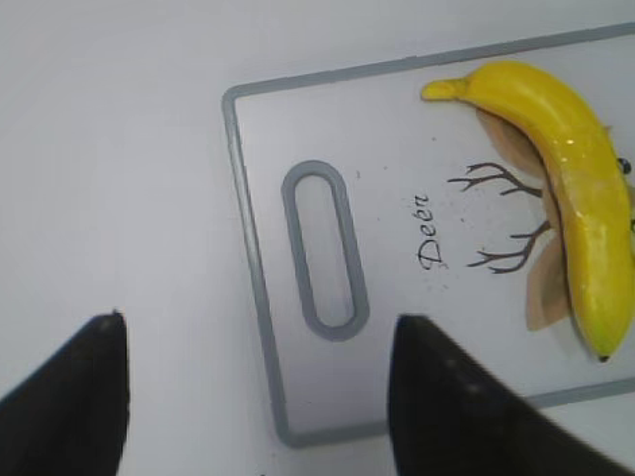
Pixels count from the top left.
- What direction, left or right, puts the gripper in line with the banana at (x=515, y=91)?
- Right.
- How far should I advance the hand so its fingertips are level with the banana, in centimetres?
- 29.4 cm.
